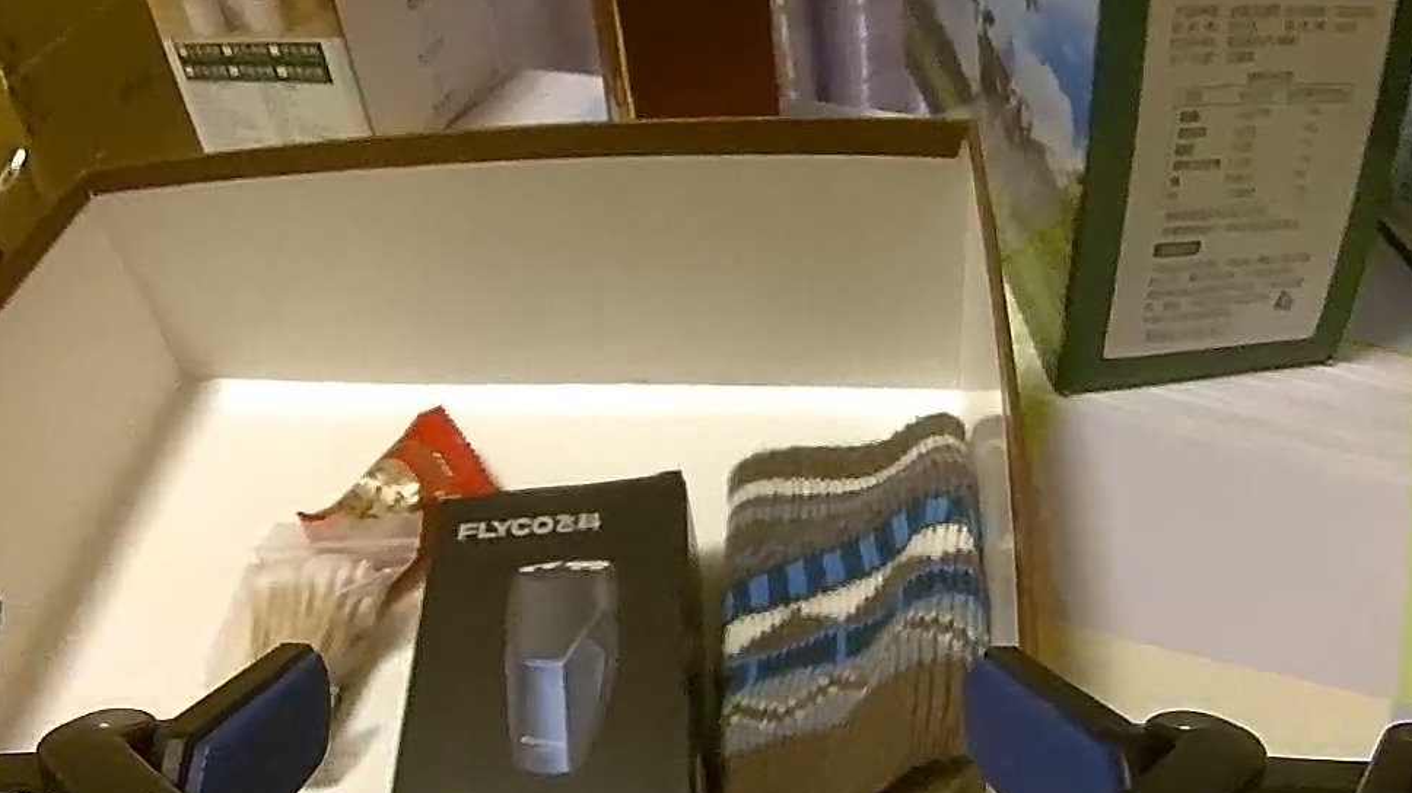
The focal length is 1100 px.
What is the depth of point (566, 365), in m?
0.419
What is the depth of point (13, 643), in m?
0.351
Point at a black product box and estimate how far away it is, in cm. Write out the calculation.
Position in the image: (557, 696)
Opposite edges: (415, 659), (704, 684)
Apparent span = sqrt((704 - 415)^2 + (684 - 659)^2) = 290 px
Actual span ≈ 8.1 cm
Distance from the camera = focal length * actual span / apparent span = 1100 * 8.1 / 290 = 30.7 cm
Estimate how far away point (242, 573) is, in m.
0.385
